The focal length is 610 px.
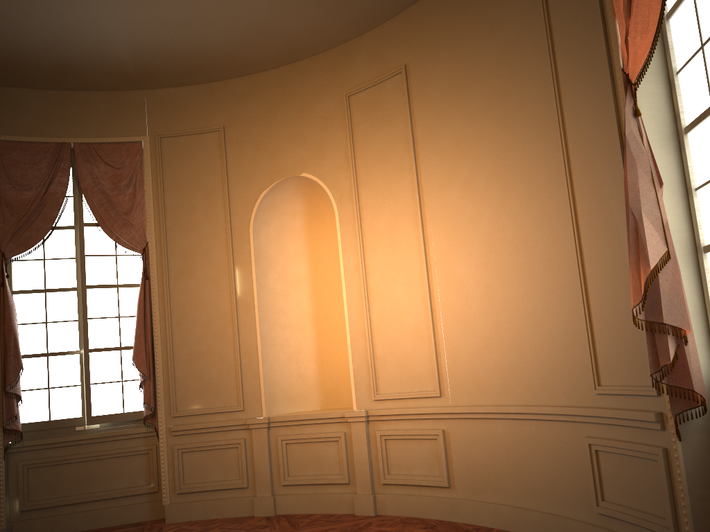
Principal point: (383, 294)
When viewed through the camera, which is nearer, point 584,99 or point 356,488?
point 584,99

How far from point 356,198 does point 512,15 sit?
2016 mm

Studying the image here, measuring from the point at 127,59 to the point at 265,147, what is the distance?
1.44m

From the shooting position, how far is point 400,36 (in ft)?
17.4

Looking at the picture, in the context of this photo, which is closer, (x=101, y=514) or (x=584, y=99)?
(x=584, y=99)

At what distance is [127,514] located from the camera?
19.3 ft

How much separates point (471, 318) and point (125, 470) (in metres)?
3.73

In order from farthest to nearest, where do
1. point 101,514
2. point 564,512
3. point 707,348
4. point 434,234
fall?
1. point 101,514
2. point 434,234
3. point 564,512
4. point 707,348

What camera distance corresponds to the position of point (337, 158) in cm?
569

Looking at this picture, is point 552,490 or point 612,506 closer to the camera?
point 612,506

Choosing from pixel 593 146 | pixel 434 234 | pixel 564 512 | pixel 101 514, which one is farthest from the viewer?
pixel 101 514

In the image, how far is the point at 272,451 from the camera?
573cm

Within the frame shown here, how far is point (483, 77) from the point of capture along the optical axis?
457 cm

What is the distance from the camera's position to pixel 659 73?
3.24 m

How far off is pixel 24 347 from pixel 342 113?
3744 millimetres

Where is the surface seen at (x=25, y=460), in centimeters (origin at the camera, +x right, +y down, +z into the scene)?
(-334, 155, 573)

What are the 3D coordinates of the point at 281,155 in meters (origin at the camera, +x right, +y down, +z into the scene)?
(-0.98, -1.35, 5.96)

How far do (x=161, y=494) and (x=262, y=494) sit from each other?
3.67 ft

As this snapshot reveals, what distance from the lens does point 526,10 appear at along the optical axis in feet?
13.6

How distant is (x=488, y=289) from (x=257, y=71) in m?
3.33

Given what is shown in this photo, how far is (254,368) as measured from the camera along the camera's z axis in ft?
19.2

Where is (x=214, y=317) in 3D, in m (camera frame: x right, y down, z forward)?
(-1.63, 0.23, 5.95)

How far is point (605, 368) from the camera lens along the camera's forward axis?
11.8ft
